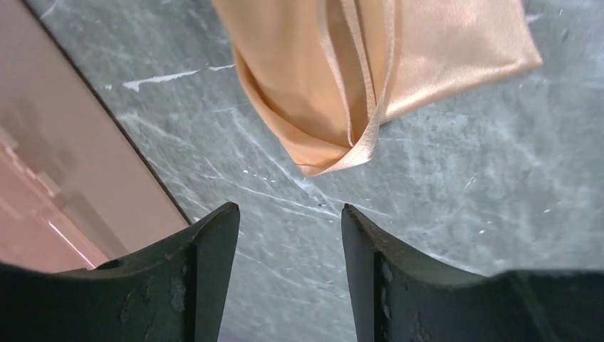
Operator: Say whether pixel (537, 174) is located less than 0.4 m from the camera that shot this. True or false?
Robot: True
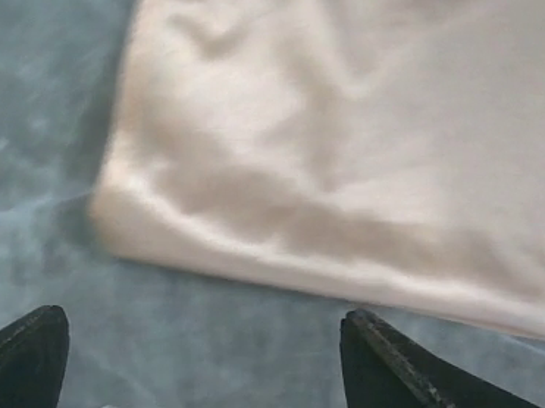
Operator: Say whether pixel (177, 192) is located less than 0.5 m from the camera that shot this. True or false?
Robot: True
